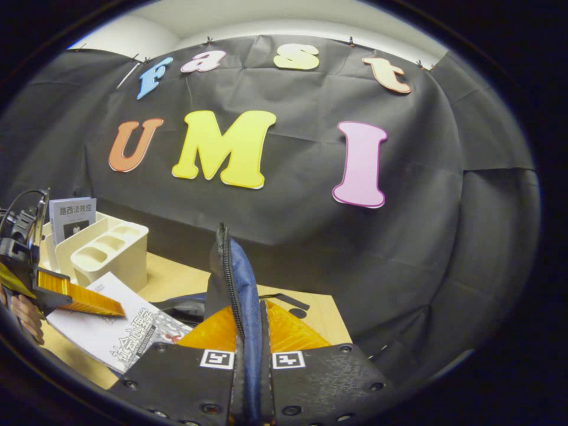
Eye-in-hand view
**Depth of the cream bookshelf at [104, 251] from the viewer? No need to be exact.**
Approximately 29 cm

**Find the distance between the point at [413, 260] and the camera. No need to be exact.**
Approximately 51 cm

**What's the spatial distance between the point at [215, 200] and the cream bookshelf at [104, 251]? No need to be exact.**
Approximately 38 cm

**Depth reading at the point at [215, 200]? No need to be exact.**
Approximately 59 cm

